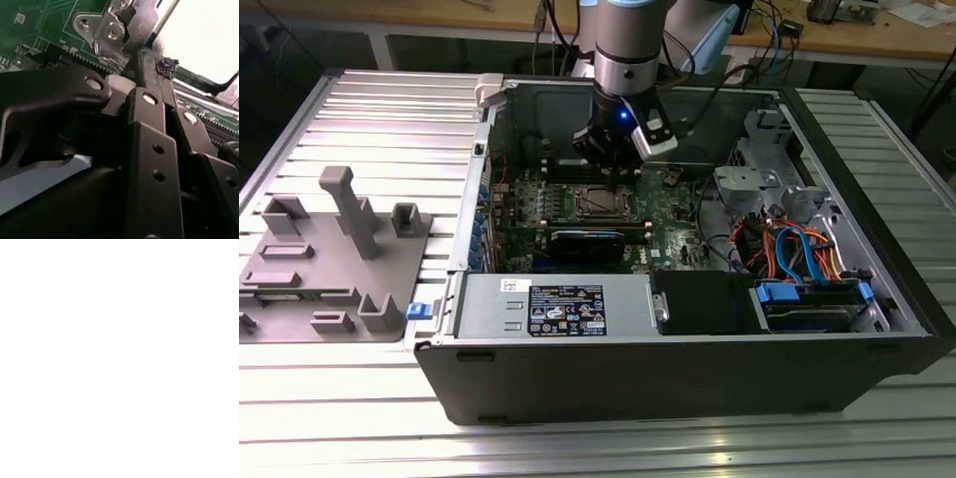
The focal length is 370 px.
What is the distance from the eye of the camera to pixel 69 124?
0.105 m

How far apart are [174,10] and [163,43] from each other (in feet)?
0.048

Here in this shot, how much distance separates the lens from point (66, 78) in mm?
105

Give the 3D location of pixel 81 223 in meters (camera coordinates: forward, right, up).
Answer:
(0.073, -0.007, -0.020)

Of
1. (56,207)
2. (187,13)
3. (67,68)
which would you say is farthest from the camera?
(187,13)

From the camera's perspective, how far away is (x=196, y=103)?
177 mm

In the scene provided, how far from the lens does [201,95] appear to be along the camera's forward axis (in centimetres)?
17.2

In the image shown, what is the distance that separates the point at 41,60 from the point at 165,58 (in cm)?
5.5

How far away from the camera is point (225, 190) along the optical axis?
90 millimetres

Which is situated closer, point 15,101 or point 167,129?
point 15,101

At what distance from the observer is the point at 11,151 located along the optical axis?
92mm

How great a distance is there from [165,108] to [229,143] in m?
0.024

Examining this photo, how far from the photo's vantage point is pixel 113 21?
0.149 m

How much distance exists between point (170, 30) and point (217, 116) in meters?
0.056

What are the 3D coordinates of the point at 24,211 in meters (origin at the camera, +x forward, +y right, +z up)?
(0.071, -0.018, -0.017)

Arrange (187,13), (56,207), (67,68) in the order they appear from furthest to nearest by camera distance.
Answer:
(187,13) → (67,68) → (56,207)

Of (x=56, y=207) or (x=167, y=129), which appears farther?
(x=167, y=129)

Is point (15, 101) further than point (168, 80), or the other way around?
point (168, 80)

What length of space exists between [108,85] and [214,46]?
0.195 feet

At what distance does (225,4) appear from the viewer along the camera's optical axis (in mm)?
139

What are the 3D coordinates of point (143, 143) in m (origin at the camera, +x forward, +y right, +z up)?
(0.092, 0.006, -0.006)

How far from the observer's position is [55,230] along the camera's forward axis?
2.74 inches

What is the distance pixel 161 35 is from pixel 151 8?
0.041ft
